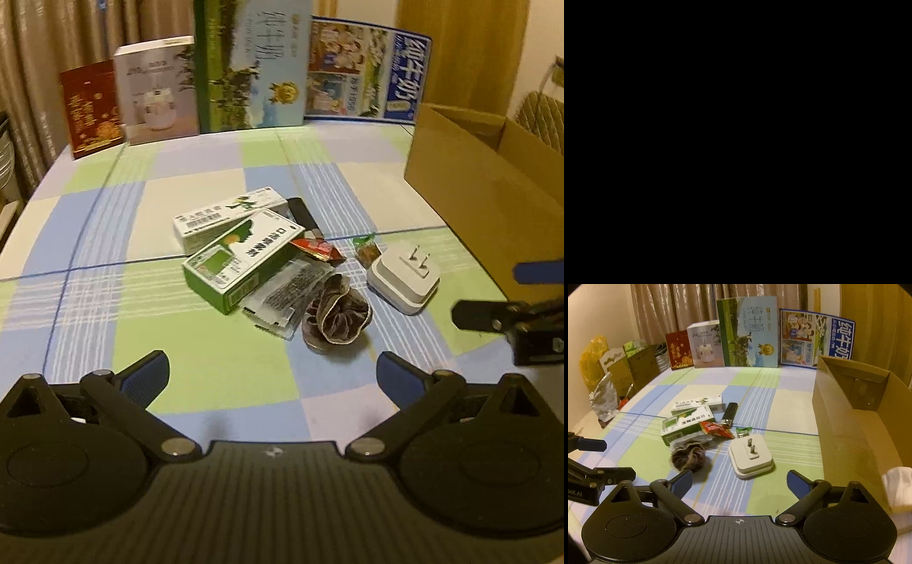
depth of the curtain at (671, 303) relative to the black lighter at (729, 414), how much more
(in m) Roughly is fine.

approximately 0.74 m

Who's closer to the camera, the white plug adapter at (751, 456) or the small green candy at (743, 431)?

the white plug adapter

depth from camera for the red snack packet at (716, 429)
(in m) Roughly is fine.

approximately 0.29 m

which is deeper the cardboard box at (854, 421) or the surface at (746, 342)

the surface at (746, 342)

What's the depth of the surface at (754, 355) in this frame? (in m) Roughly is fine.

approximately 0.53 m

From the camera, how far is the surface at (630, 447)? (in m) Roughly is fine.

approximately 0.32 m

